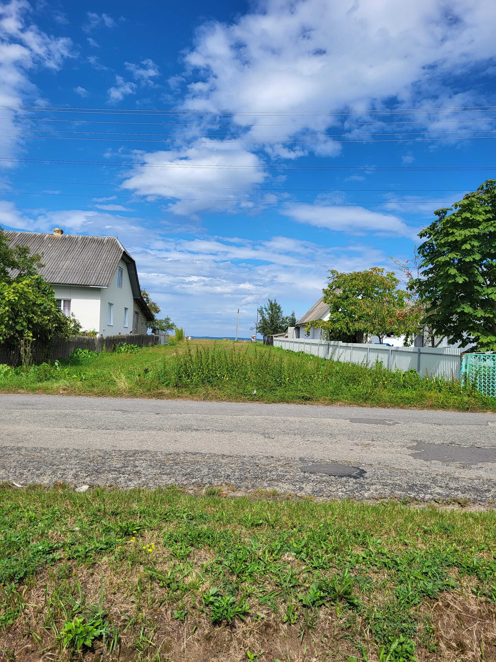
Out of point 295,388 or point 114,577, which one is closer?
point 114,577

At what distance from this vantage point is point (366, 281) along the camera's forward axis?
2297cm

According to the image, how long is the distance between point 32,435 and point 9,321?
382 inches

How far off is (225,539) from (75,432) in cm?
444

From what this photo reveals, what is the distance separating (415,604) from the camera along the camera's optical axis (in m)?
2.65

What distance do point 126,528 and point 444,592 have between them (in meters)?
2.16

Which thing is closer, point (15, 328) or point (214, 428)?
point (214, 428)

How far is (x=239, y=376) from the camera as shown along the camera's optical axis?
504 inches

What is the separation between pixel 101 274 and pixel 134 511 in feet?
81.0

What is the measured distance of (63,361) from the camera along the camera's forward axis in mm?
18156

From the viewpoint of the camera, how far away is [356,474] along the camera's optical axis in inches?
199

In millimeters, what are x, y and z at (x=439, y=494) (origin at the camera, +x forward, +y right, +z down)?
(4547, 1956, 1667)

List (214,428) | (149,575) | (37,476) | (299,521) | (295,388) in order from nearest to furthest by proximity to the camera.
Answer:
(149,575)
(299,521)
(37,476)
(214,428)
(295,388)

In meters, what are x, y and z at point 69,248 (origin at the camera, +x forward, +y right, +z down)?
(29.20, -11.68, -5.42)

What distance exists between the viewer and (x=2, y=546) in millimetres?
2951

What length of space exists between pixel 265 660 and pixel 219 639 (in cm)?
27

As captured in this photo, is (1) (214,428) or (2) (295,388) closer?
(1) (214,428)

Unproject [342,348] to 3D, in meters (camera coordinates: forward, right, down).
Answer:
(22.41, 4.75, 0.88)

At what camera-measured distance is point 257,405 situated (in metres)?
10.6

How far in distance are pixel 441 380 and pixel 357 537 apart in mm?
11040

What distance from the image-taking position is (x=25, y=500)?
3738mm

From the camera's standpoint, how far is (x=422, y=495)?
4.49m

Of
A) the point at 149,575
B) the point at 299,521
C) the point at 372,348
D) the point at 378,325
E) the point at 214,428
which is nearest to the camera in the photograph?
the point at 149,575
